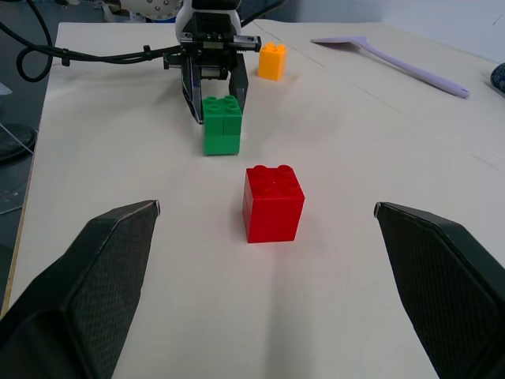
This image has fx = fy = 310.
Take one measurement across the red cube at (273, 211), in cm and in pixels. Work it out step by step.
Actual span ≈ 4.6 cm
Endpoints: (272, 168), (274, 241)
Apparent span = √((274 − 272)² + (241 − 168)²) = 73 px
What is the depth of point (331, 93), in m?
0.41
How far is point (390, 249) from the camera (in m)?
0.09
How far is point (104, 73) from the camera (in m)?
0.38
